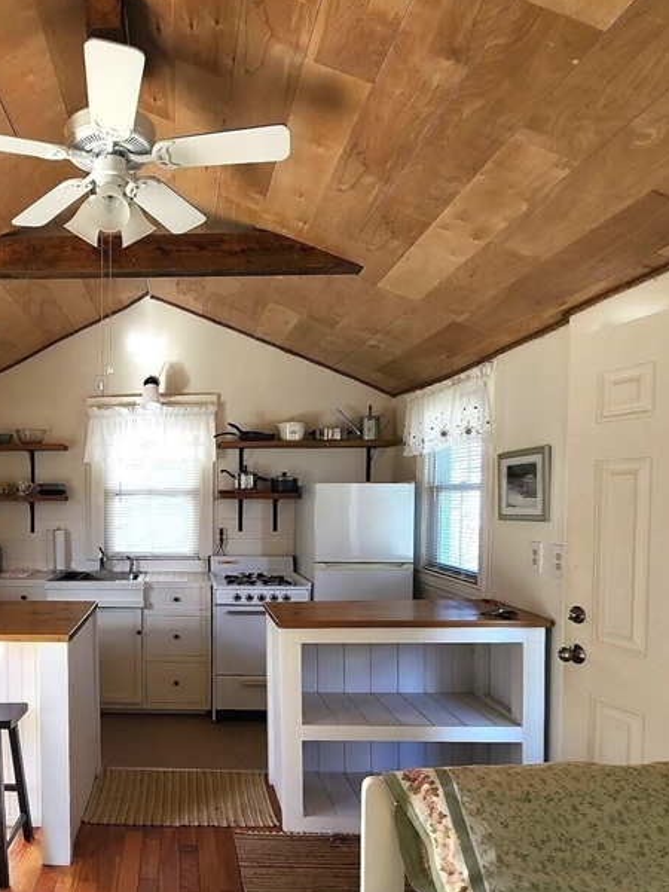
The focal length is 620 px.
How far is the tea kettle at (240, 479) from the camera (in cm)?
436.9
